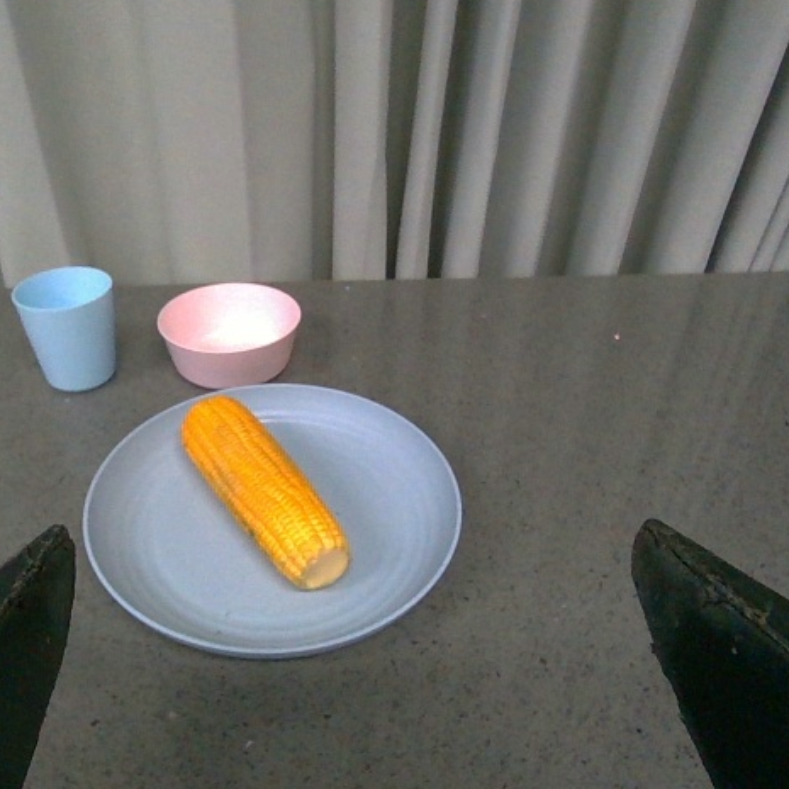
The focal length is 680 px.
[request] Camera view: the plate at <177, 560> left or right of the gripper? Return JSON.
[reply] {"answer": "left"}
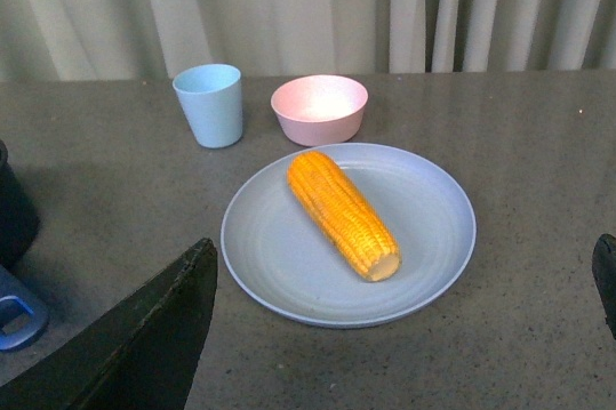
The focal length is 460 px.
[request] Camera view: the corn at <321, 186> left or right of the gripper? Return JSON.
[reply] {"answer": "left"}
